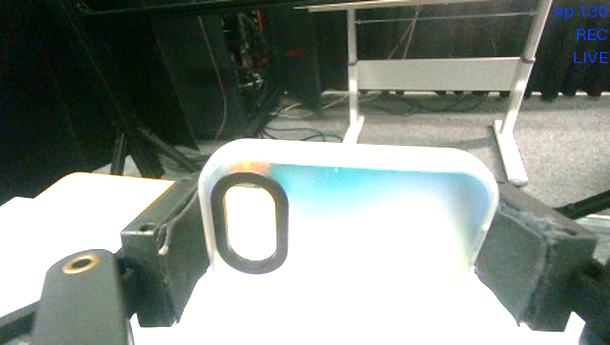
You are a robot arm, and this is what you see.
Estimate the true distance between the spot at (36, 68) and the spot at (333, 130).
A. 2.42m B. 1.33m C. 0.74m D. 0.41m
B. 1.33m
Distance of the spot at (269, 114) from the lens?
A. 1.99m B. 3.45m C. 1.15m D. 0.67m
A. 1.99m
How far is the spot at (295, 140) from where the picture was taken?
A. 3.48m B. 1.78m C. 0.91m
B. 1.78m
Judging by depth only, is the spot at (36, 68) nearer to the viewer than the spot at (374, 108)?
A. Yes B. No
A. Yes
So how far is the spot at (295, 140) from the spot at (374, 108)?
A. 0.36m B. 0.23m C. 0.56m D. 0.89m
C. 0.56m
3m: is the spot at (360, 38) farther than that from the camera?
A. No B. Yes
A. No
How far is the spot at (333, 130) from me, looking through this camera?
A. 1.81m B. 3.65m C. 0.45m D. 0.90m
A. 1.81m
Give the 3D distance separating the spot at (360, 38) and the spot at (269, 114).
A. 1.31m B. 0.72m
B. 0.72m
